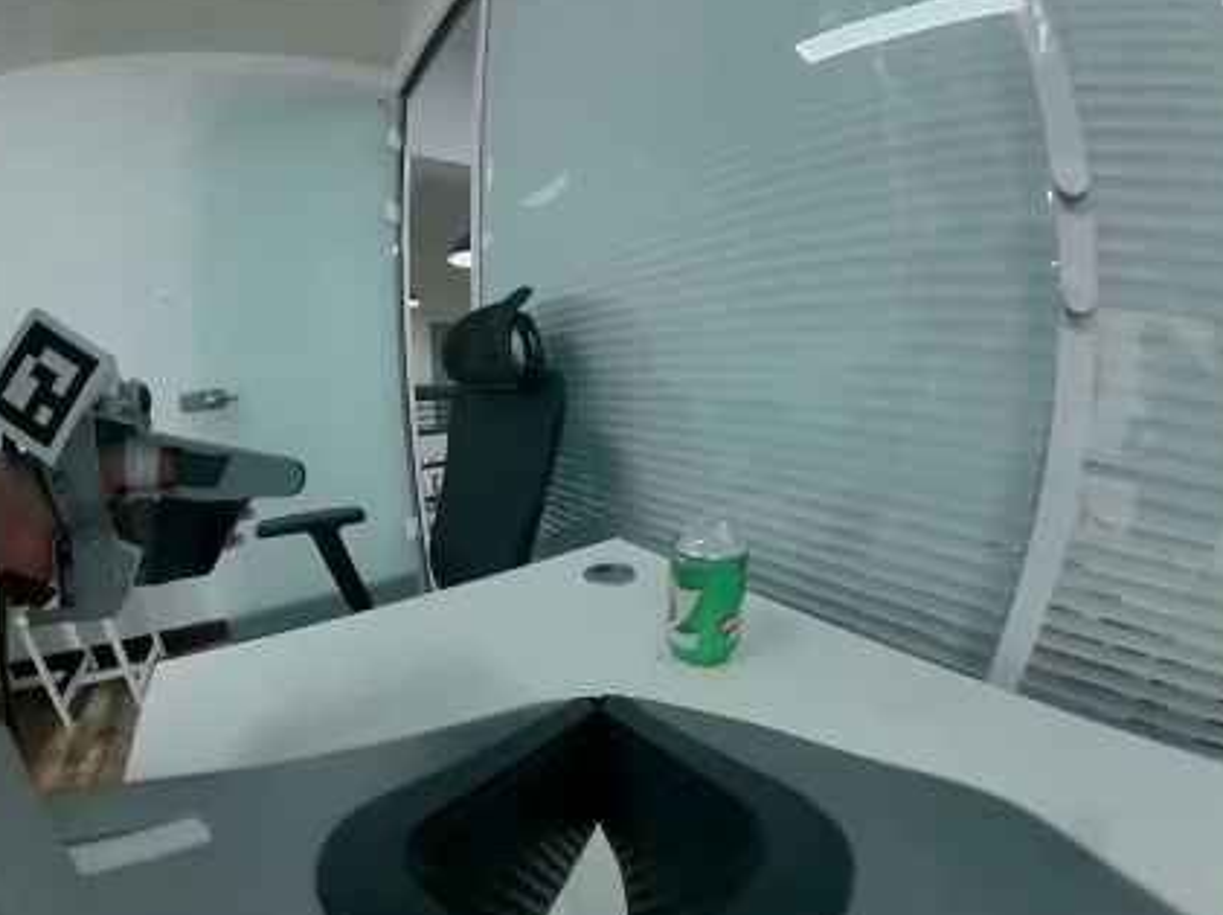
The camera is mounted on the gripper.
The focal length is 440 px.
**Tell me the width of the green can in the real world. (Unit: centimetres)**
6.3 cm

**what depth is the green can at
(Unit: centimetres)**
33.3 cm

